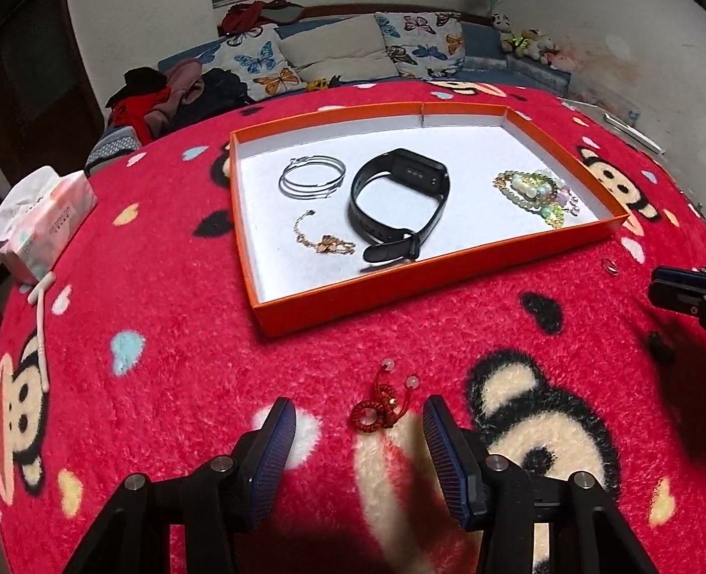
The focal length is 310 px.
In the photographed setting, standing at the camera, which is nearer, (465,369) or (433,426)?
(433,426)

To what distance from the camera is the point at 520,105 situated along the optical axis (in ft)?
1.22

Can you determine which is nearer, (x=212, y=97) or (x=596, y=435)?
(x=596, y=435)

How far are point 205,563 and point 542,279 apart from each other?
8.57 inches

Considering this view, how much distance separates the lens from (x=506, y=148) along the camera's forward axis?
27.4 centimetres

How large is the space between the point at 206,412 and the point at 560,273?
234 mm

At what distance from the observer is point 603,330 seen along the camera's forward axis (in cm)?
15.3

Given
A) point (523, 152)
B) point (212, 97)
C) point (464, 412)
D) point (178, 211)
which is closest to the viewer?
point (464, 412)

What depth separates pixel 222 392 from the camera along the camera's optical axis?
13.8 centimetres

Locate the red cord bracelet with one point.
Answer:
[381,405]

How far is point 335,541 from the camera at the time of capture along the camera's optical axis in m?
0.10

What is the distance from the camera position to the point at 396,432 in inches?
4.90

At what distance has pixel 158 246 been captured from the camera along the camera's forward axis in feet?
0.67

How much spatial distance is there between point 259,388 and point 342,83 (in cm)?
163.4

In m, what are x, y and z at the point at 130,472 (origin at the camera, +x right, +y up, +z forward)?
(-0.119, -0.092, 0.109)

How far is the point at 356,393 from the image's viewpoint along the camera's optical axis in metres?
0.14

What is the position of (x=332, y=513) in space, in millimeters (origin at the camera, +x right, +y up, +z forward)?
(-9, -93, 104)

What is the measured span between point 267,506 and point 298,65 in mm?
1798
